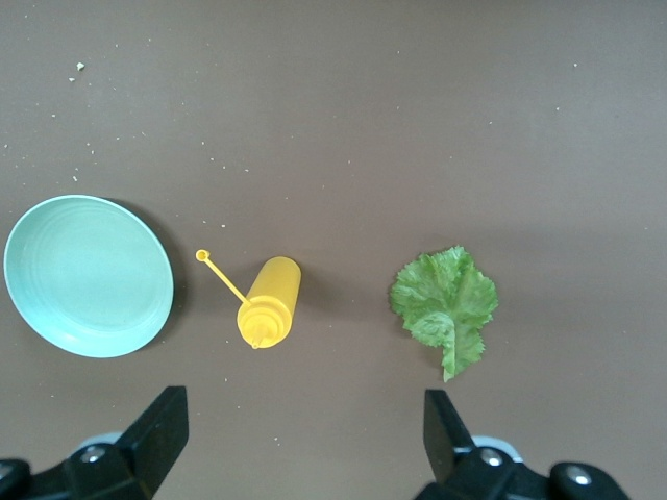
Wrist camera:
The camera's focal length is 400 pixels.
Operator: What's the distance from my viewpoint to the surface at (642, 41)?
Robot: Maybe 42.2 cm.
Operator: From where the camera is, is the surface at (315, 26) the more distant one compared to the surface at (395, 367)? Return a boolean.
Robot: False
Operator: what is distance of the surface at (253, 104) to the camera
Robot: Maybe 44.3 cm.
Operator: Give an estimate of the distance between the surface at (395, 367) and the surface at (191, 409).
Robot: They're about 27.9 cm apart.
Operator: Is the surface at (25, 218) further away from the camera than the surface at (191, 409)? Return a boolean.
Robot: False
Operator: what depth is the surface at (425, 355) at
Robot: Estimated at 51.0 cm.
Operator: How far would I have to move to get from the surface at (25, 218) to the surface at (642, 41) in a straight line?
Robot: My estimate is 69.9 cm.
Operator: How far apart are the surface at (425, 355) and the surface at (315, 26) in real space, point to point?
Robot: 40.4 cm
